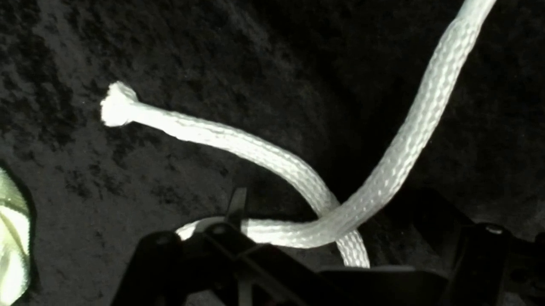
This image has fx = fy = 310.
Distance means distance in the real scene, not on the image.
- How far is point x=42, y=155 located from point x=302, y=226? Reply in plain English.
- roughly 6.8 in
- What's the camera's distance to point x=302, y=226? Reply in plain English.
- Its depth is about 6.9 in.
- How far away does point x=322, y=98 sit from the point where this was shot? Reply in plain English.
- The camera is 6.4 in from point x=322, y=98.
